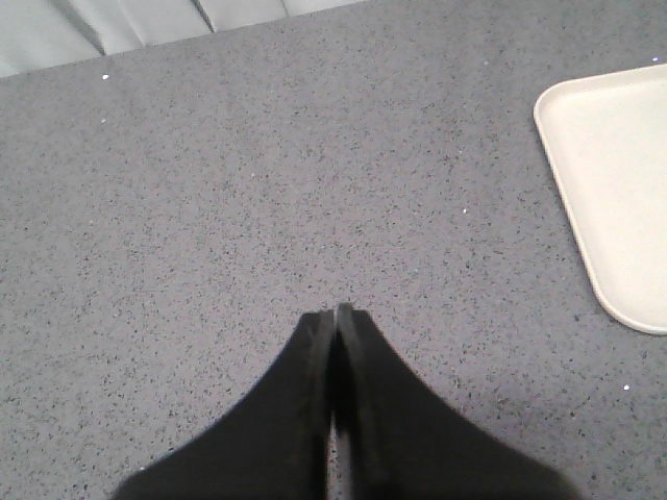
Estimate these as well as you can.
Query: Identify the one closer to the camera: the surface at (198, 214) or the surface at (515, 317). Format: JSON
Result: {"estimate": "surface at (515, 317)"}
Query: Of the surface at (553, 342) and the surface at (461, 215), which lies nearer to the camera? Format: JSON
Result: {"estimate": "surface at (553, 342)"}
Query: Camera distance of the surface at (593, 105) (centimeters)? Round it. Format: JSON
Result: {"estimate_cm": 42}
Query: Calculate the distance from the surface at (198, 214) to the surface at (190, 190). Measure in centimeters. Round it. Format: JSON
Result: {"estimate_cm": 3}
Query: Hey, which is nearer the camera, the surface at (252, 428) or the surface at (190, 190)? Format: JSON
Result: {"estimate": "surface at (252, 428)"}
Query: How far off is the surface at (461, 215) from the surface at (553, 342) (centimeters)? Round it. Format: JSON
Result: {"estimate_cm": 11}
